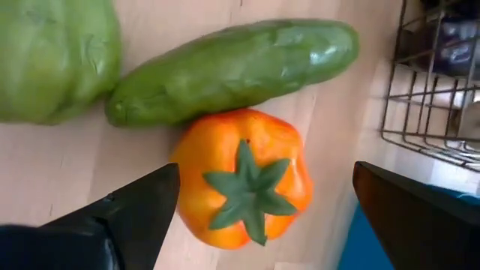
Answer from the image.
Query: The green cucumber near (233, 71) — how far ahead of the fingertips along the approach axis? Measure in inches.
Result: The green cucumber near (233, 71) is 1.6 inches ahead.
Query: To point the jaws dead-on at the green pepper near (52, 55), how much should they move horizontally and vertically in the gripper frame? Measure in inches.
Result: It's 3.4 inches to the left and 2.0 inches up in the gripper's frame.
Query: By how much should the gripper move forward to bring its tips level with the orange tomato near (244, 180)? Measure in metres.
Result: Estimated 0.007 metres.
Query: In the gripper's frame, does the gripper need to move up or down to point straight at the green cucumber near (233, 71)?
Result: It's up in the gripper's frame.
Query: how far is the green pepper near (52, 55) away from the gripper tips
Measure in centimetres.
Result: 10.1 centimetres from the fingertips.
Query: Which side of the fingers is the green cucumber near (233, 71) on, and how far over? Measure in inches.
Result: It's 0.6 inches to the left.
